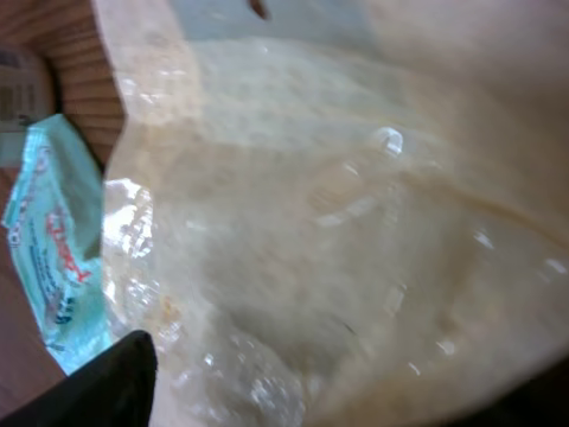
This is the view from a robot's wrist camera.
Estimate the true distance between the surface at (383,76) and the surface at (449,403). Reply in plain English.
It comes to 8.2 centimeters.
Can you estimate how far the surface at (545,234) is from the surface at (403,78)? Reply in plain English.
Just about 5.1 centimeters.
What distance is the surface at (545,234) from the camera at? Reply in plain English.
About 8.2 centimeters.
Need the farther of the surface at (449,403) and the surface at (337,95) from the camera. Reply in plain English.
The surface at (337,95).
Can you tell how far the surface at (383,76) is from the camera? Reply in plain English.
Looks like 10.2 centimeters.
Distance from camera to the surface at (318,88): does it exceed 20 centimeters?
Nope
